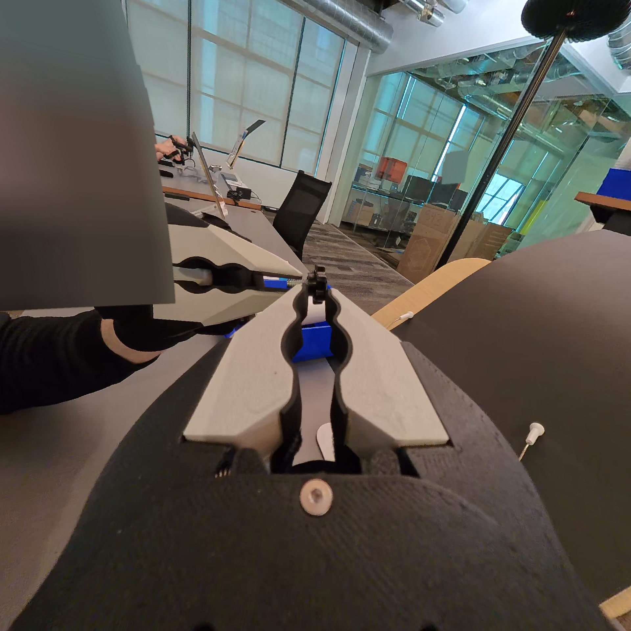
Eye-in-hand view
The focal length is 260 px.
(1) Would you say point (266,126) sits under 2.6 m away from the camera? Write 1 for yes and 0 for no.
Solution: 0
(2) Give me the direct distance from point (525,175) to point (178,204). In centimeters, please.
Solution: about 521.2 cm
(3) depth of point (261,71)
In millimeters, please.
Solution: about 4086 mm
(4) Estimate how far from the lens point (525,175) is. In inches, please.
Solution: about 166.3 in
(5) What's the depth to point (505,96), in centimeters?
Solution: about 418.2 cm
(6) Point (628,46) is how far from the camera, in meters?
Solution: about 2.142 m
